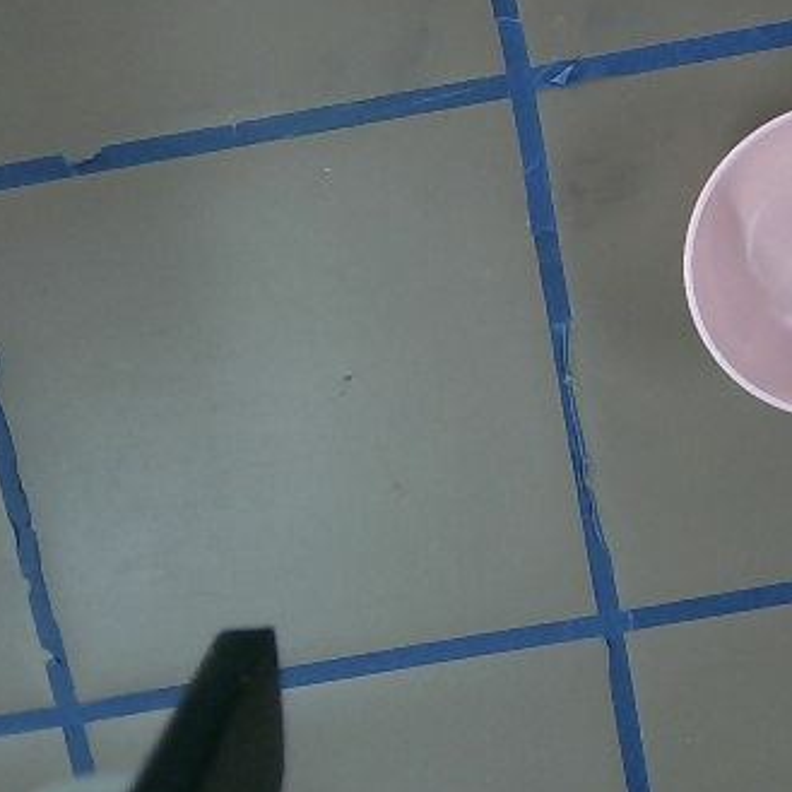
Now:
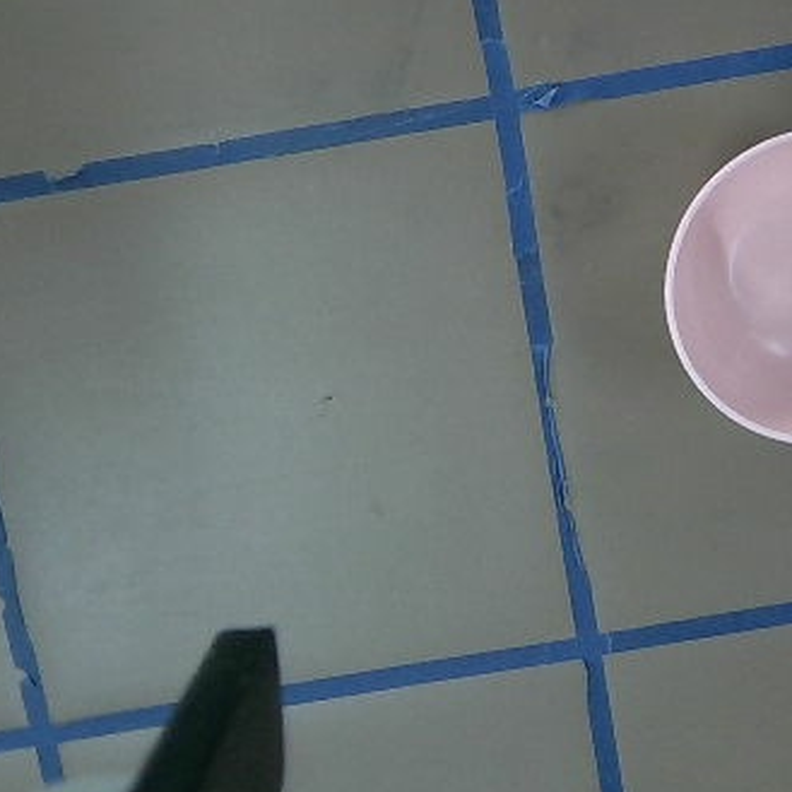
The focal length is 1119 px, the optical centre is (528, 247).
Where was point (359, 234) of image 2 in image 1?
[377, 214]
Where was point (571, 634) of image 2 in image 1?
[592, 611]
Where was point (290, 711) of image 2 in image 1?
[308, 694]
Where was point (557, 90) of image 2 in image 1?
[573, 67]
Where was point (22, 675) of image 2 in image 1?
[48, 655]
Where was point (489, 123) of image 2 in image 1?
[506, 102]
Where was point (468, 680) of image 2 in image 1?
[490, 657]
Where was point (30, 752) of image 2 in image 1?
[56, 731]
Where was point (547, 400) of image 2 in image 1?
[566, 378]
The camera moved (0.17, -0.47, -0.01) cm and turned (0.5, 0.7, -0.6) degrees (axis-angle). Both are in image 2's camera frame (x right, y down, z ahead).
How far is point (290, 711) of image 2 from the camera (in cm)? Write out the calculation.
In image 1: (308, 694)
Lens distortion: small
Without the rotation = (308, 694) rotated by (-0.5, -0.7, 0.6) degrees = (288, 704)
Parallax in y = 704 − 711 = -7 px, too small to triangulate
Estimated depth ≈ 49.0 cm
